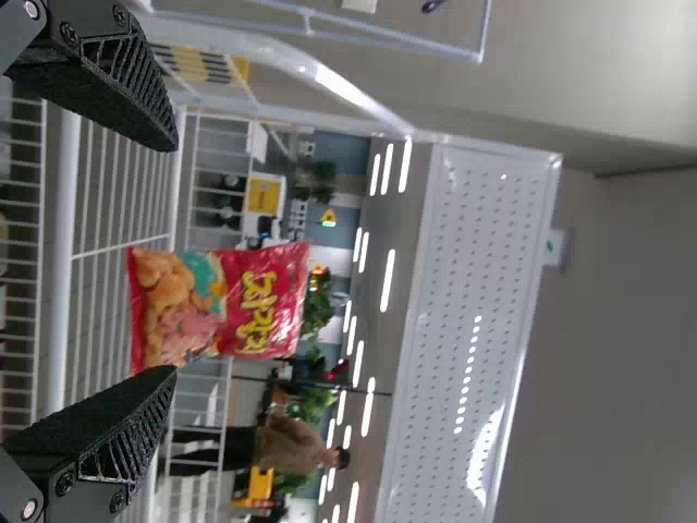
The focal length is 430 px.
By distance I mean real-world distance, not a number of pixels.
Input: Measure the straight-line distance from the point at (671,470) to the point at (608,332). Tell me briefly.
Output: It comes to 0.66 meters.
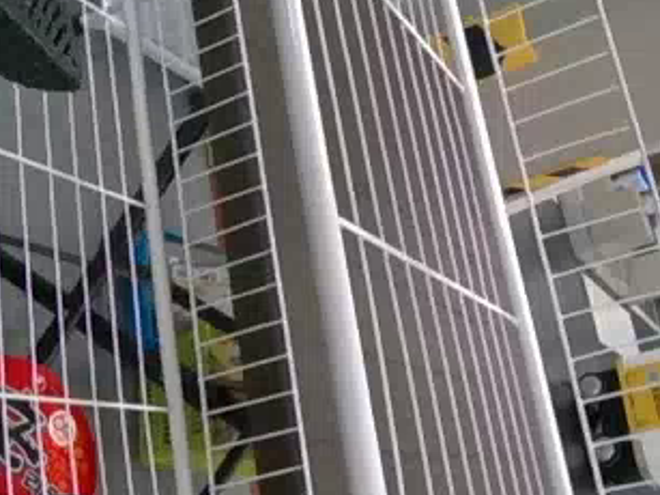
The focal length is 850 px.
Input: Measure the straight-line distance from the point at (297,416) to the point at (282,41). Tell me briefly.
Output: It comes to 0.32 meters.
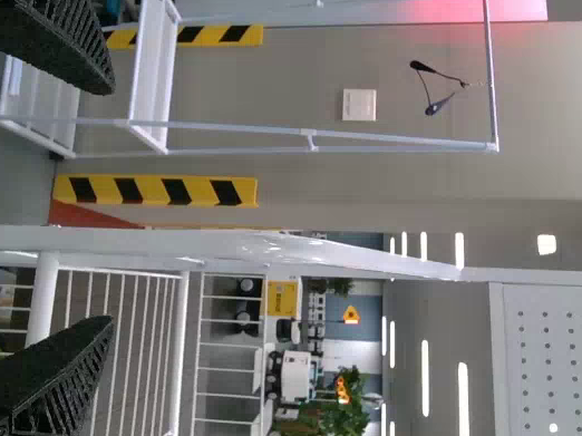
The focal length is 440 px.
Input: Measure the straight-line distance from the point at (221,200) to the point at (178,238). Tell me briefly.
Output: It comes to 1.36 meters.
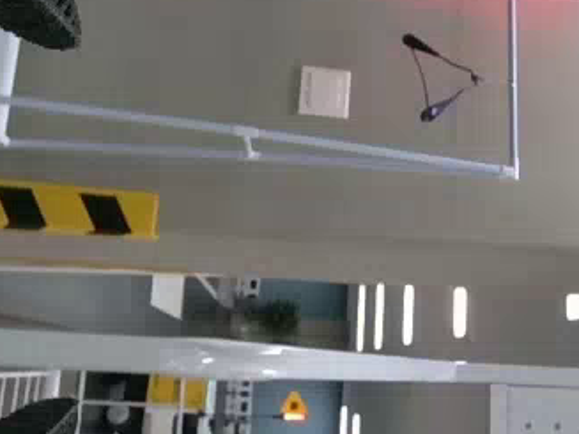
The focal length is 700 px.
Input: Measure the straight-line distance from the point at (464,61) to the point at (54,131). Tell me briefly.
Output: It comes to 0.99 meters.
